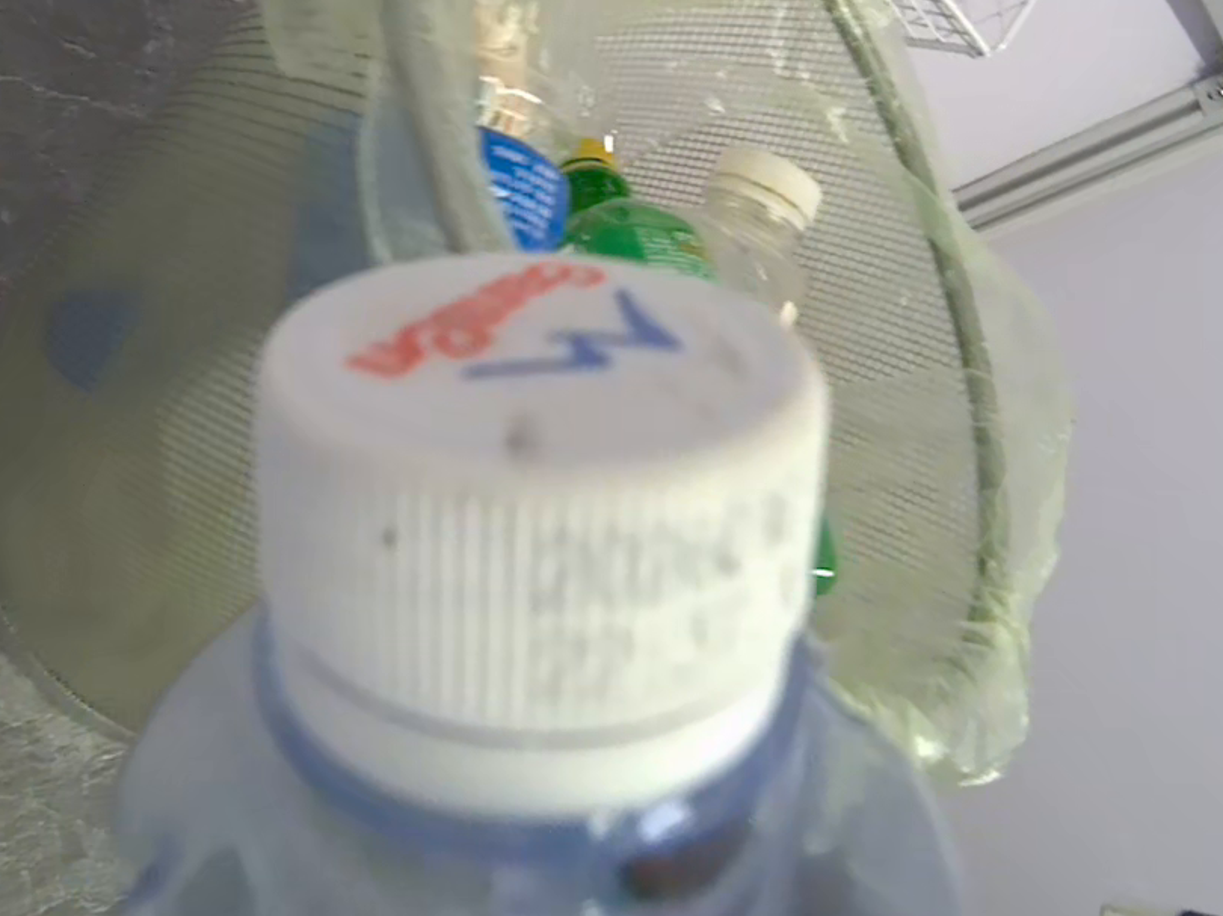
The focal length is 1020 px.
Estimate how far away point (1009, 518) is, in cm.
30.7
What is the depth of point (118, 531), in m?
0.302
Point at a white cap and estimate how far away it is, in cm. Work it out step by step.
Location: (755, 171)
Edge pixels: (719, 157), (820, 205)
Size in pixels = √((820 − 719)² + (205 − 157)²) = 112 px
Physical size ≈ 4.0 cm
Distance from the camera = focal length × physical size / size in pixels = 1020 × 4.0 / 112 = 36.4 cm
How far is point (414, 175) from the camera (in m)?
0.170
